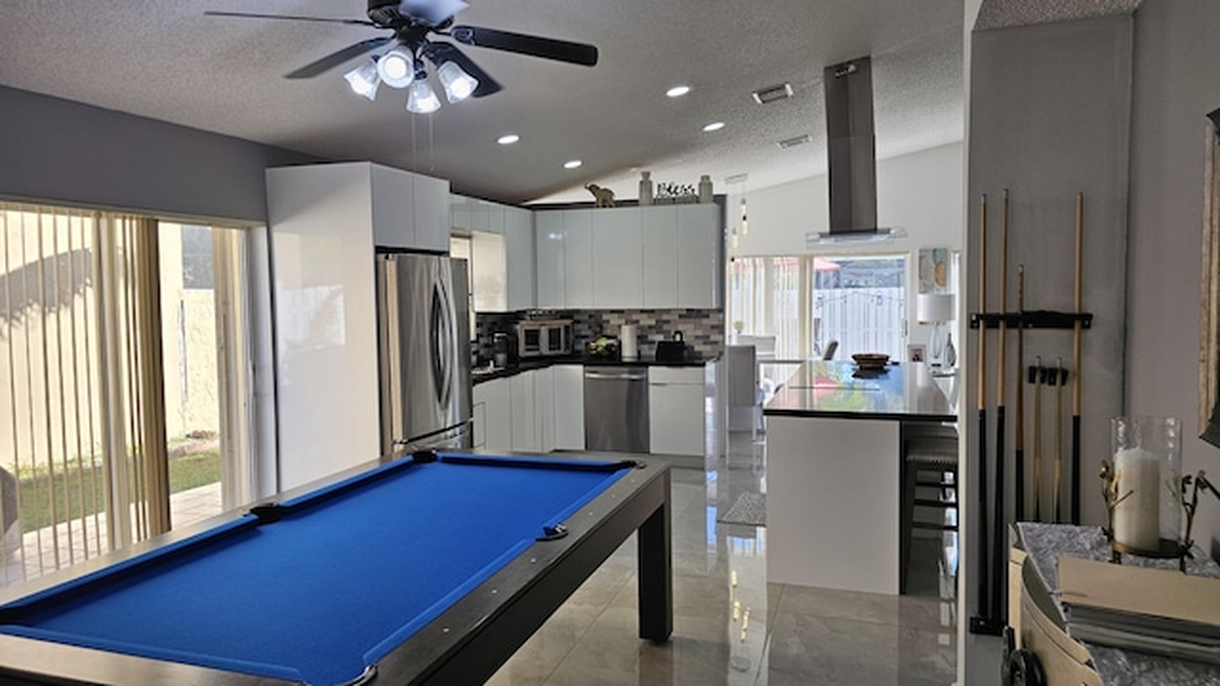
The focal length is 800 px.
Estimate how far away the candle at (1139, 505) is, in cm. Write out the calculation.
Endpoints: (1137, 447), (1135, 551)
True span ≈ 22.1 cm
Span in pixels = √((1137 − 1135)² + (551 − 447)²) = 104 px
Distance from the camera = focal length × true span ÷ span in pixels = 800 × 22.1 ÷ 104 = 170.0 cm
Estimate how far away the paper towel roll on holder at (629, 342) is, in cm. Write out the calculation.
Endpoints: (628, 323), (630, 362)
True span ≈ 35.9 cm
Span in pixels = √((630 − 628)² + (362 − 323)²) = 39 px
Distance from the camera = focal length × true span ÷ span in pixels = 800 × 35.9 ÷ 39 = 736.4 cm
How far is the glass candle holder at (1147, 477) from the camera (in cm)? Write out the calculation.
Endpoints: (1147, 417), (1147, 551)
True span ≈ 29.0 cm
Span in pixels = 551 − 417 = 134 px
Distance from the camera = focal length × true span ÷ span in pixels = 800 × 29.0 ÷ 134 = 173.1 cm
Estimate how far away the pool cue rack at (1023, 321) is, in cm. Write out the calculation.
Endpoints: (970, 319), (1093, 319)
True span ≈ 40.3 cm
Span in pixels = 1093 − 970 = 123 px
Distance from the camera = focal length × true span ÷ span in pixels = 800 × 40.3 ÷ 123 = 262.1 cm
